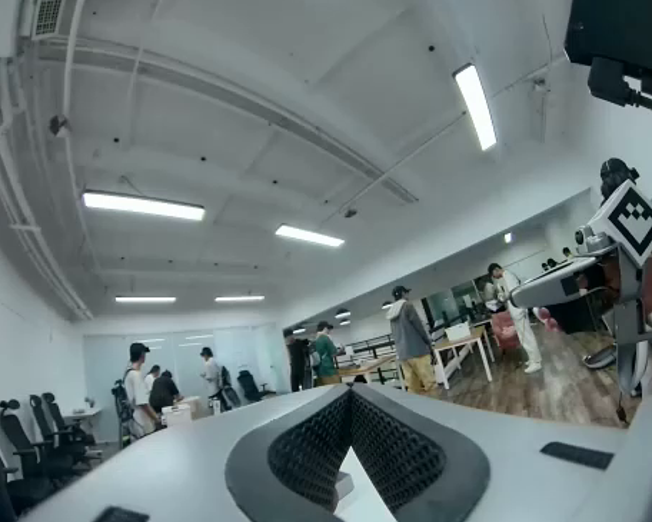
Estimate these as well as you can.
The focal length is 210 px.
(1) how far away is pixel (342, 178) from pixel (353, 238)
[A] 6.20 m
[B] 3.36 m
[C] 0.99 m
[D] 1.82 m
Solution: D
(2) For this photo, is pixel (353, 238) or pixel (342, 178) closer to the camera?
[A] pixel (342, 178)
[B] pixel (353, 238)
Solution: A
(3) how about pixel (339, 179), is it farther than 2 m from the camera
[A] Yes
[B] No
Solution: A
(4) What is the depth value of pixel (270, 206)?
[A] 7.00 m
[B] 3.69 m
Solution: B
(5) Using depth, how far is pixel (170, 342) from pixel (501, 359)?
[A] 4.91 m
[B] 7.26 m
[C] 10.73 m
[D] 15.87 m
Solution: B
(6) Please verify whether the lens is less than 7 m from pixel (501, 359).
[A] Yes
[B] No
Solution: A
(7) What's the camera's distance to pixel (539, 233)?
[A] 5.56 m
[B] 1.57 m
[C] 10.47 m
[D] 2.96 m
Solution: A
